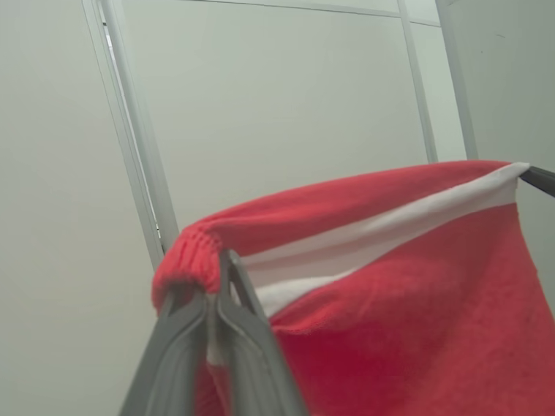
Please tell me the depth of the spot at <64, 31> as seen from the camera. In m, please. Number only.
0.556
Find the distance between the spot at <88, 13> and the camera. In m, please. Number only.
0.581
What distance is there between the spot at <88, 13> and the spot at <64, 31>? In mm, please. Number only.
56
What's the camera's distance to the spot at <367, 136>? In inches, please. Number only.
42.1
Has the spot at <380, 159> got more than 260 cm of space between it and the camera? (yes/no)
No.
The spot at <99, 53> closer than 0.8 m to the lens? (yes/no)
Yes.
